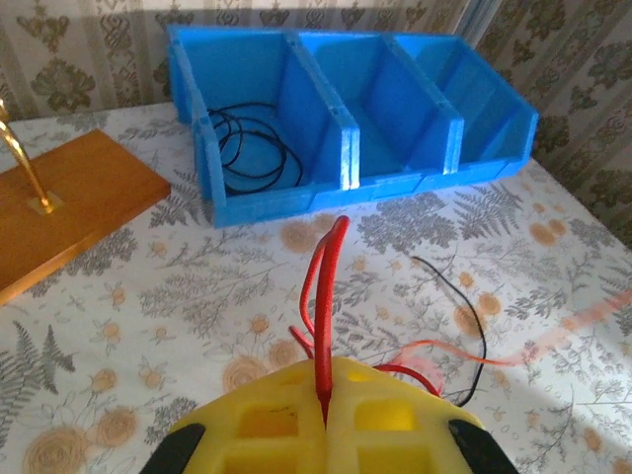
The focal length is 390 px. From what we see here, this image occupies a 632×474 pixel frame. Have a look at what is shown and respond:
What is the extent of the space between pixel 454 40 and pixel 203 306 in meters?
0.56

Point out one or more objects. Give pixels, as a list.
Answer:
- red cable [331,286]

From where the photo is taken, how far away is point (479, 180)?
559mm

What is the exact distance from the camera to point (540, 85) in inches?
27.21

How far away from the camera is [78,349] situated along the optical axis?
1.074 feet

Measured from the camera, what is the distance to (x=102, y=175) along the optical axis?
1.366ft

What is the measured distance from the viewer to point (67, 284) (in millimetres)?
356

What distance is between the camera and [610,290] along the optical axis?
0.53 metres

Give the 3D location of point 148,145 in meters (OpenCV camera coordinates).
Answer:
(-0.214, -0.115, 0.479)

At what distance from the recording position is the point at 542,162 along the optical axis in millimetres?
730

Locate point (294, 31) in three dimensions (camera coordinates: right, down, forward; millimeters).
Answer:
(-33, -274, 507)

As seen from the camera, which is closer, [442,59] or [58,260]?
[58,260]

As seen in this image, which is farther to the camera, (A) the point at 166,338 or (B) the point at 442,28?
(B) the point at 442,28

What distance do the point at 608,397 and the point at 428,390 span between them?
0.726 feet

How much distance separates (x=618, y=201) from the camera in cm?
64.1

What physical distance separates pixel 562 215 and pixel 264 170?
466 millimetres

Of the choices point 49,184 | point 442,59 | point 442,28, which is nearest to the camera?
point 49,184

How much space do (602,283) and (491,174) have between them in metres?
0.21
